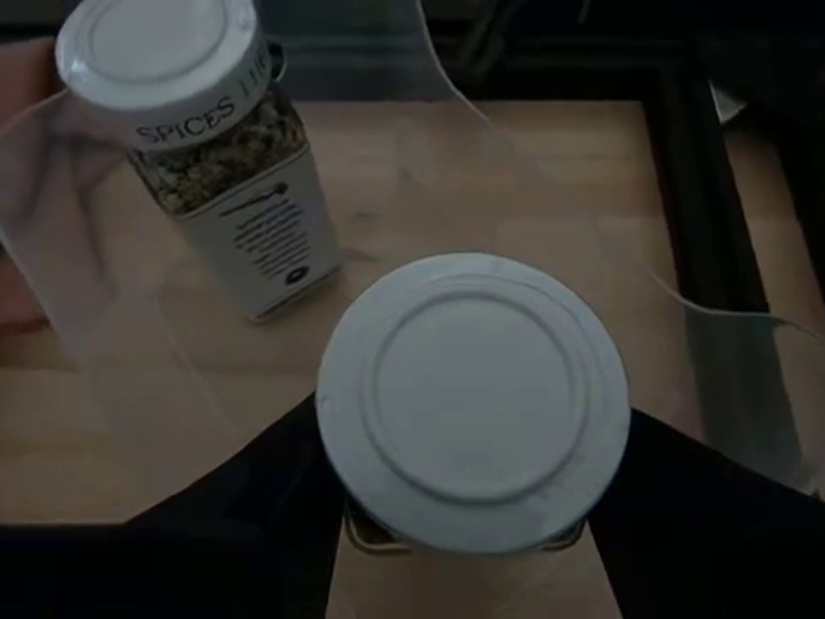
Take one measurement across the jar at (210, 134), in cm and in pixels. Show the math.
Real size ≈ 4.1 cm
Edge pixels: (146, 185), (277, 84)
Size in pixels = √((277 - 146)² + (185 - 84)²) = 165 px
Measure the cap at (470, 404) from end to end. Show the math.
Real size ≈ 4.5 cm
Edge pixels: (317, 404), (628, 404)
Size in pixels = 628 - 317 = 311 px
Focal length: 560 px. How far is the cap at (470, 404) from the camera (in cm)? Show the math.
Distance from the camera = focal length · real size / size in pixels = 560 · 4.5 / 311 = 8.1 cm
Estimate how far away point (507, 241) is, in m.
0.230
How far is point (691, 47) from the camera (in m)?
0.252
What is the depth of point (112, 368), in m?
0.210
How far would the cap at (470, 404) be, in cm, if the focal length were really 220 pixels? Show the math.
Distance from the camera = focal length · real size / size in pixels = 220 · 4.5 / 311 = 3.2 cm
